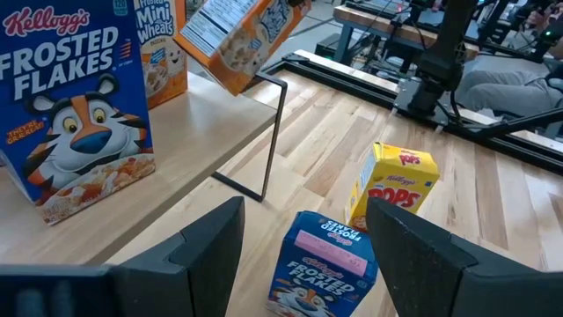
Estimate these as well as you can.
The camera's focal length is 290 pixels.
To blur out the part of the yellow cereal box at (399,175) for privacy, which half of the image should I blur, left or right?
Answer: Right.
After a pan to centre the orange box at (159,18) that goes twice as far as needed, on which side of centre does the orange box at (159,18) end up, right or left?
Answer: Right.
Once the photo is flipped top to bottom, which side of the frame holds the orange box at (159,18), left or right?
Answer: Left.
